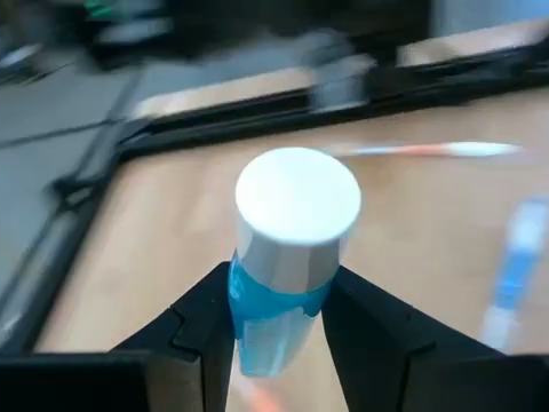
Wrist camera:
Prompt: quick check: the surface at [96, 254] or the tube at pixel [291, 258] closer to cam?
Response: The tube at pixel [291, 258].

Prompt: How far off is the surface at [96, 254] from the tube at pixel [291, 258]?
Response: ~15.0 inches.

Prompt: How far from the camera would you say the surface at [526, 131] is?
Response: ~15.4 inches.

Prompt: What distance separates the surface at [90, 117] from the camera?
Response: ~101.4 inches.

